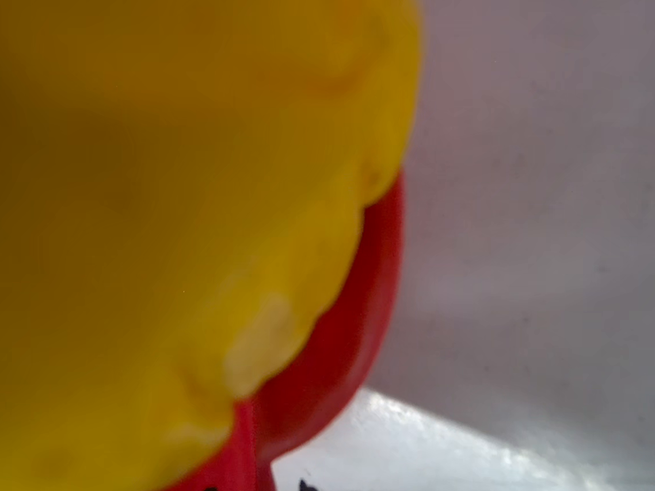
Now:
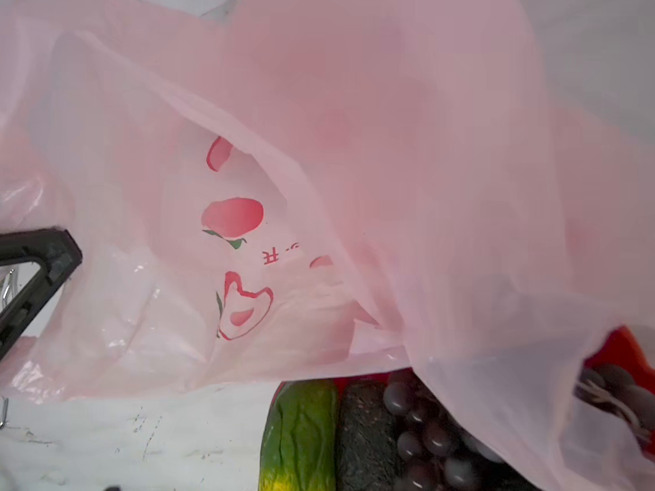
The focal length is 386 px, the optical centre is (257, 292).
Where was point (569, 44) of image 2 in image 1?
out of view
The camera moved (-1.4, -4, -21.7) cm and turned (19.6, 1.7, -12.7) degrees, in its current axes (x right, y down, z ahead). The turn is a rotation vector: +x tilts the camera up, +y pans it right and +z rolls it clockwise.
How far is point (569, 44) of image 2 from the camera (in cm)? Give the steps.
Match in image 1: out of view, so can't triangulate
Depth by eye ≈ 25.4 cm
